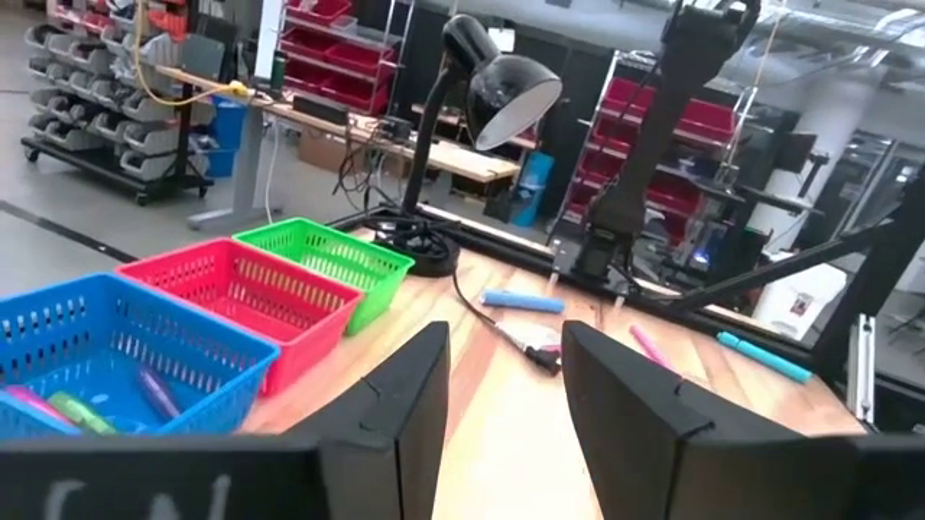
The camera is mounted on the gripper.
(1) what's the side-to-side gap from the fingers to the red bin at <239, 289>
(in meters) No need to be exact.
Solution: Best guess: 0.23m left.
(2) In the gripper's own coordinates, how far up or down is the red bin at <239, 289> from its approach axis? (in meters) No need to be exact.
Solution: Move 0.12m down.
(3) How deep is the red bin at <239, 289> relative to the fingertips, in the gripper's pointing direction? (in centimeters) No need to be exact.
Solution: The red bin at <239, 289>: 31cm.
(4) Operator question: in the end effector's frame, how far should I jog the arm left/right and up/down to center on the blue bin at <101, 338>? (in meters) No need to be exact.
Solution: Move 0.27m left and 0.11m down.
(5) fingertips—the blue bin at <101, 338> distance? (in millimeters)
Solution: Something like 355mm.
